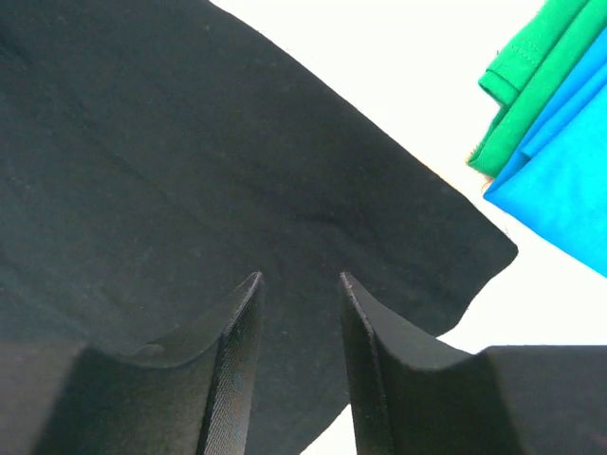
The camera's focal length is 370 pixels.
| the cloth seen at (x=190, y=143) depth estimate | 23.8 cm. |
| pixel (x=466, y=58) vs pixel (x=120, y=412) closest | Pixel (x=120, y=412). |
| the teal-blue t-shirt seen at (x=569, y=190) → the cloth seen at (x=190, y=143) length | 21.5 cm. |
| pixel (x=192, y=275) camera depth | 26.7 cm. |
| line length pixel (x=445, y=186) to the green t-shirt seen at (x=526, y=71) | 7.2 cm. |
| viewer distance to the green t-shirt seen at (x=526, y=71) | 19.6 cm. |
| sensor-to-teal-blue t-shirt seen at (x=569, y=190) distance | 18.3 cm. |
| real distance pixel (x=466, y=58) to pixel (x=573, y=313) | 17.8 cm. |
